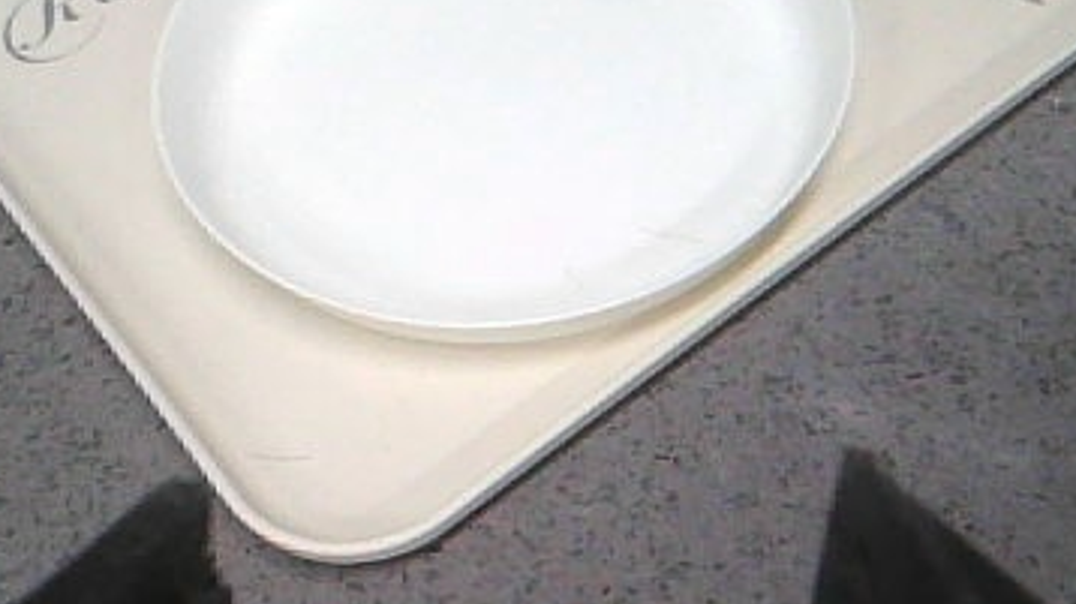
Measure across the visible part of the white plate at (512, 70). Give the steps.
Physical size ≈ 18.0 cm
Edges: (157, 79), (849, 79)
Apparent size = 849 − 157 = 692 px
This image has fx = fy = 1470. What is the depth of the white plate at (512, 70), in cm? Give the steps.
Depth = focal length × physical size ÷ apparent size = 1470 × 18.0 ÷ 692 = 38.2 cm
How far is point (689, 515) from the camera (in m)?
0.322
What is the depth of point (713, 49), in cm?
39.7
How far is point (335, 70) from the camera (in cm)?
40.6
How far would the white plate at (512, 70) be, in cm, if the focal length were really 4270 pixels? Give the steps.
Depth = focal length × physical size ÷ apparent size = 4270 × 18.0 ÷ 692 = 111.1 cm
